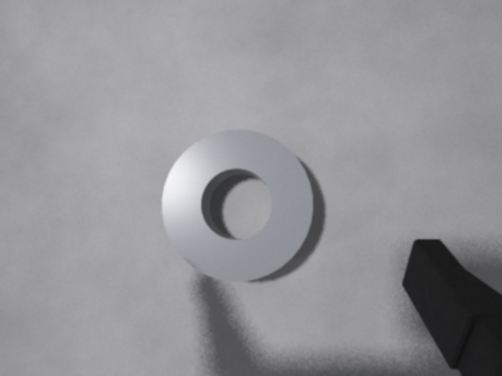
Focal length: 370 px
**image from the wrist: is it up or down to get on the surface at x=89, y=0**
Up

**Is the surface at x=89, y=0 on the gripper's right or left side?**
Left

**I want to know how far the surface at x=404, y=213 is from the camera.**
7.0 in

**Is the gap between the fingertips and the roll of tape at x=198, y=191 smaller than 6 in? Write 1 for yes and 0 for no.**
1

**How far forward is the surface at x=89, y=0, measured from the fingertips along where the gripper points?**
6.4 in

